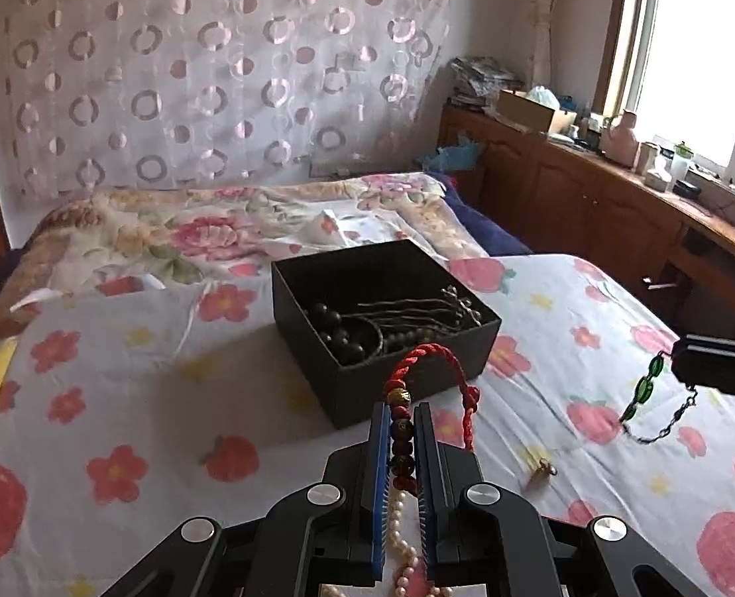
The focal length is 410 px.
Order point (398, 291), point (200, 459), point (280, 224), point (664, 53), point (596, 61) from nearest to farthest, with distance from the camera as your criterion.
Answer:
point (200, 459)
point (398, 291)
point (280, 224)
point (664, 53)
point (596, 61)

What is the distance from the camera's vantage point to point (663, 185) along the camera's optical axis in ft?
3.805

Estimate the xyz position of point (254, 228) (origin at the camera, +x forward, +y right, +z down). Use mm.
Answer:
(1099, -315, -196)

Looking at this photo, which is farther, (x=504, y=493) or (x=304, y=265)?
(x=304, y=265)

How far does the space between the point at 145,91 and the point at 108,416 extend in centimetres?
185.9

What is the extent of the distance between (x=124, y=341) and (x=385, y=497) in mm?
302

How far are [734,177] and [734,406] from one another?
1.550 metres

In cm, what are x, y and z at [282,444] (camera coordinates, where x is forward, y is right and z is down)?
(24.1, -5.5, 9.1)

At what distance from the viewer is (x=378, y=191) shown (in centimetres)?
134.7

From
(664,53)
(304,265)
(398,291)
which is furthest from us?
(664,53)

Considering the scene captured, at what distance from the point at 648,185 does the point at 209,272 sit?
1465 mm

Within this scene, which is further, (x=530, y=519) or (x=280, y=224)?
(x=280, y=224)

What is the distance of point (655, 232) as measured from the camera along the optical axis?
114.0 centimetres

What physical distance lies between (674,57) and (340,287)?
2.050 meters

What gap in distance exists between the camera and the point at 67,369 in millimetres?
264

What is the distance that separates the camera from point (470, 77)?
6.364 ft

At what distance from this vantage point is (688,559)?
164 millimetres

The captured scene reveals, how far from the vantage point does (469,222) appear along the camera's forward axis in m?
1.238

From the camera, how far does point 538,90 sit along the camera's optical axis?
1.600 metres

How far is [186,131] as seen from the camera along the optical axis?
67.54 inches

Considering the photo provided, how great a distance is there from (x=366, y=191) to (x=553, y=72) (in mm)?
1413

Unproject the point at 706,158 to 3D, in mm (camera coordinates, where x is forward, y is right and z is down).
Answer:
(1233, 1441, -632)

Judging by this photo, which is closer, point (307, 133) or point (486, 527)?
point (486, 527)
